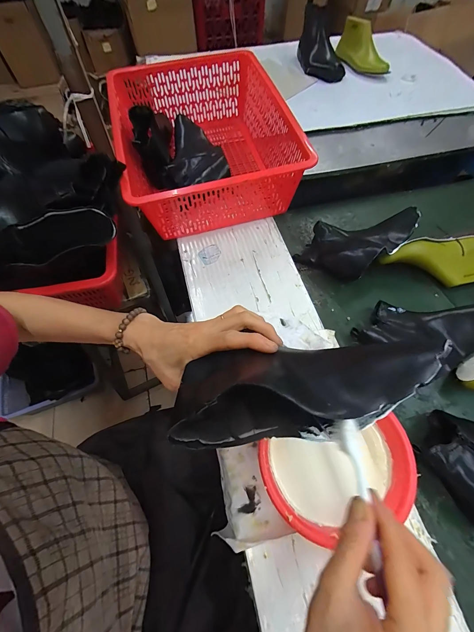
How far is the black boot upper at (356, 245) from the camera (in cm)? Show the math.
Opposite edges: (293, 256), (408, 238)
Real size ~ 26.4 cm
Size in pixels = sqrt((408 - 293)**2 + (256 - 238)**2) = 116 px
Focal length ~ 270 px
Depth = focal length * real size / size in pixels = 270 * 26.4 / 116 = 61.4 cm
